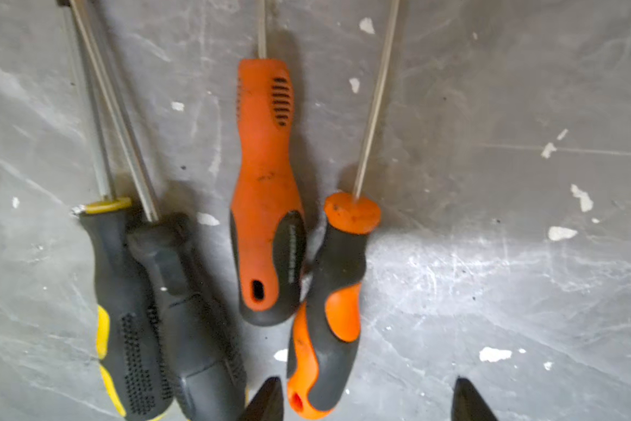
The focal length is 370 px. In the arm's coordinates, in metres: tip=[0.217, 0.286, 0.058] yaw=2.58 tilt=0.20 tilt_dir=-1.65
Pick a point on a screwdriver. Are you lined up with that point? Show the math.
Screwdriver: at (326, 326)
Going straight down, the gripper lands at: (368, 278)
Error right in the image ~ -0.013 m
Error up in the image ~ -0.007 m
Image right, in the arm's axes = (cos(yaw), sin(yaw)) = (cos(2.58), sin(2.58)) = (-0.846, 0.533)
Image up, in the arm's axes = (-sin(yaw), cos(yaw)) = (-0.533, -0.846)
Move = error right * image right + error up * image up = -0.013 * (-0.846, 0.533) + (-0.007) * (-0.533, -0.846) = (0.015, -0.001) m
Goal = tip + move = (0.217, 0.286) + (0.015, -0.001) = (0.232, 0.285) m
Length of the move = sqrt(0.015**2 + (-0.001)**2) = 0.015 m
Lined up (within 0.02 m)? 0.015 < 0.02, so yes
